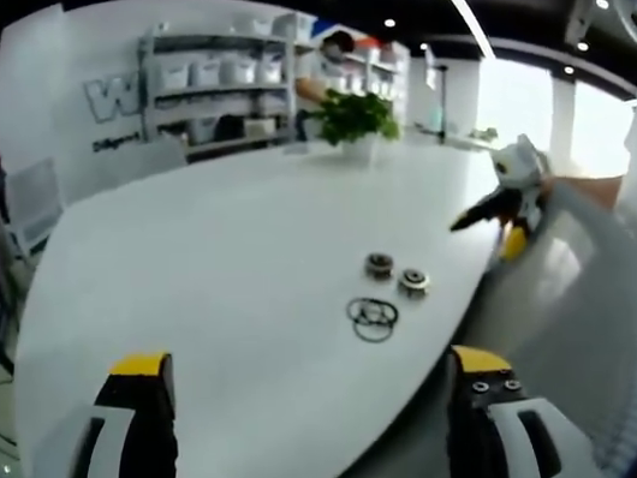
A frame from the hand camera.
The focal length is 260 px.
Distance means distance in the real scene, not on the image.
> Give me the direct distance from the point at (201, 348) to the point at (263, 243). A rough figure will do. Spell it out.
twenty-three centimetres
> Is the point at (283, 48) set back farther from the camera than the point at (188, 150)? Answer yes or no.
yes
> What's the camera's distance to the point at (201, 348)? A rough figure will do. Spell it out.
twenty-three centimetres
> The point at (263, 243) — depth? A rough figure will do. Spell it out.
forty-three centimetres
> Please tell me whether the point at (291, 448) or the point at (494, 392) is farther from the camera.
the point at (291, 448)
> Tell me how far into the scene the point at (128, 112) sits, measured from the camera. A rough figure will do. Spell it out.
one hundred seventy-four centimetres
> Between the point at (494, 392) and the point at (128, 112), what's the distance? A rough figure will do. Spell it out.
two hundred eighty-four centimetres
